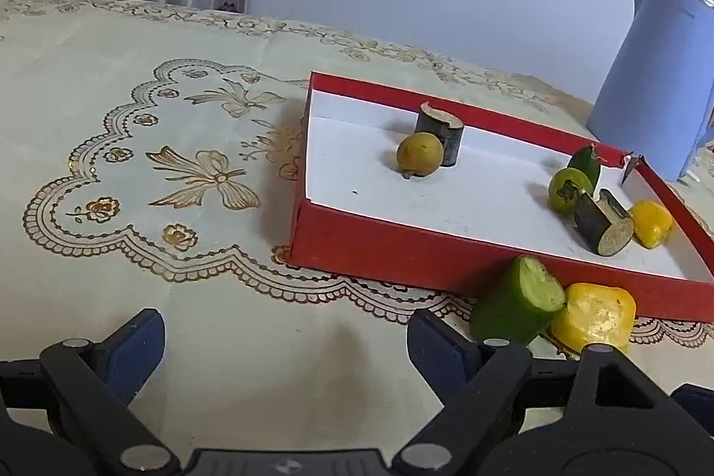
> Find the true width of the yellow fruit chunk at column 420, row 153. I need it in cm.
3.1 cm
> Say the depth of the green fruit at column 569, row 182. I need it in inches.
11.6 in
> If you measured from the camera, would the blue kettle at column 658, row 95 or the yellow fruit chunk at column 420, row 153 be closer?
the yellow fruit chunk
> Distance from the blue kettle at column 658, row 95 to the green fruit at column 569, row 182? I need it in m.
0.286 m
